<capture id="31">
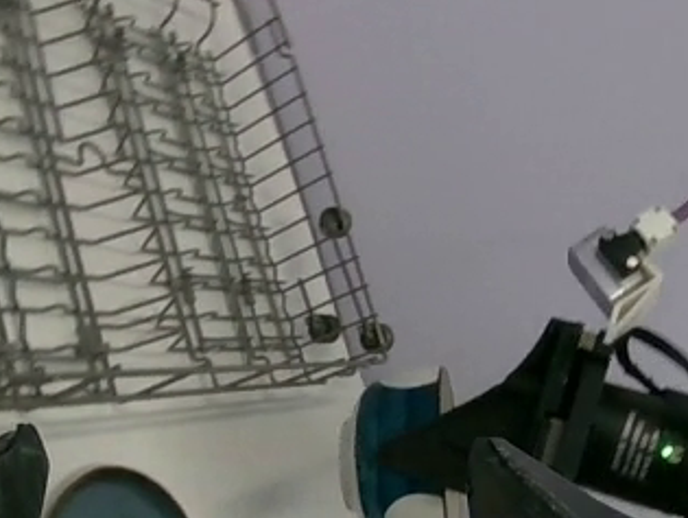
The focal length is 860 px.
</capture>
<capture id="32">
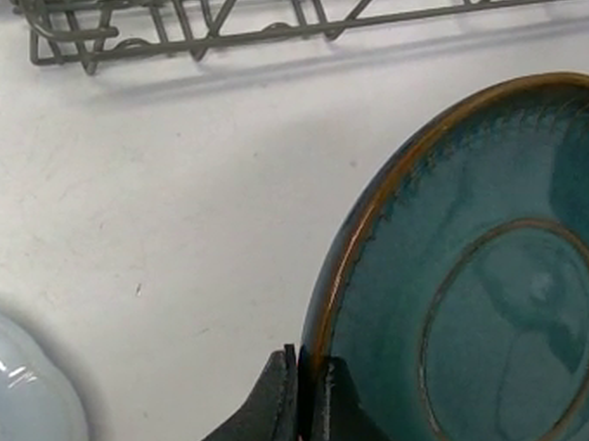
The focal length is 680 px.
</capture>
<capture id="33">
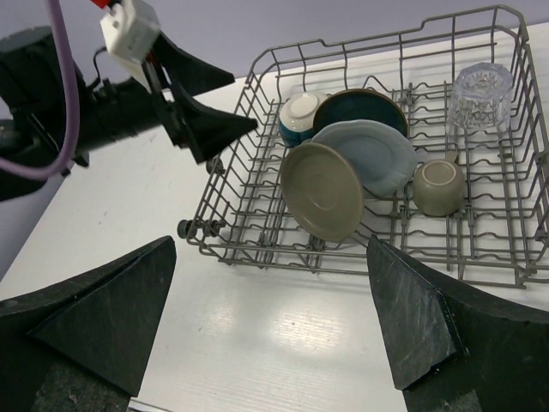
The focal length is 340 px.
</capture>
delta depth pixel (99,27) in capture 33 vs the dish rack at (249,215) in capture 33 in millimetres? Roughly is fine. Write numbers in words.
Two hundred ten millimetres.
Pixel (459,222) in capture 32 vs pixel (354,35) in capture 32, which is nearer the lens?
Pixel (459,222) in capture 32.
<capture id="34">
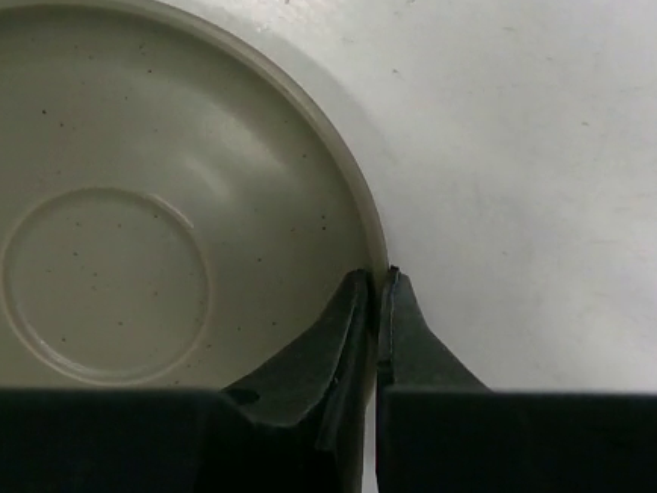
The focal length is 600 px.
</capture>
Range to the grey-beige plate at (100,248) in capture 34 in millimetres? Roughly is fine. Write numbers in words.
One hundred sixty-six millimetres.
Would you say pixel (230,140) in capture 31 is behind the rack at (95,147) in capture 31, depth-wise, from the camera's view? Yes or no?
Yes.
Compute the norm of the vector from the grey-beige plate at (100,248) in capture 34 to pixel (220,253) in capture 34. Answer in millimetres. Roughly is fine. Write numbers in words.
Thirty-one millimetres.
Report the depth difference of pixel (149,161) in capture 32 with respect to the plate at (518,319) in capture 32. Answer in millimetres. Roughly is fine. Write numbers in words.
One hundred eighty-three millimetres.
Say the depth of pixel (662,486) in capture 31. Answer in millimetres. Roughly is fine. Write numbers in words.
Four hundred fifteen millimetres.
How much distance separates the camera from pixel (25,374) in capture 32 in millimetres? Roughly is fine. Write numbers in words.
Three hundred sixteen millimetres.
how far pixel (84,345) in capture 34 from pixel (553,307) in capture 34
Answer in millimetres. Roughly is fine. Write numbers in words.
One hundred forty-one millimetres.
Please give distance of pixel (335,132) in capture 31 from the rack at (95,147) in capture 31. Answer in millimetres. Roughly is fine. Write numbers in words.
Three hundred seventy-one millimetres.
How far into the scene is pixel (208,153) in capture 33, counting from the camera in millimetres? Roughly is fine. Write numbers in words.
Three hundred ninety-four millimetres.
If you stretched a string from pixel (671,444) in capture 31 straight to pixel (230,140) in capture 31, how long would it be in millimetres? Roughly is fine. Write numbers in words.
Five hundred eighty-one millimetres.
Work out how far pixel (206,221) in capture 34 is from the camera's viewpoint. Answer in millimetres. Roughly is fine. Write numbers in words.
One hundred sixty-six millimetres.
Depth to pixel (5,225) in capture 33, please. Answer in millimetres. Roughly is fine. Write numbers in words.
Seven hundred ninety millimetres.
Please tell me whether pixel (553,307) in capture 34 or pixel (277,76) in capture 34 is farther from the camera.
Pixel (553,307) in capture 34.
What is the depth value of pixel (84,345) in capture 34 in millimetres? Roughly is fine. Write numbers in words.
One hundred seventy-three millimetres.
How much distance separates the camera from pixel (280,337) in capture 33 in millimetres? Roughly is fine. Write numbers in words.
Four hundred fifty-five millimetres.
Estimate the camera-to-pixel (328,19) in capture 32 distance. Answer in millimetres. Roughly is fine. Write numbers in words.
Four hundred twenty-seven millimetres.
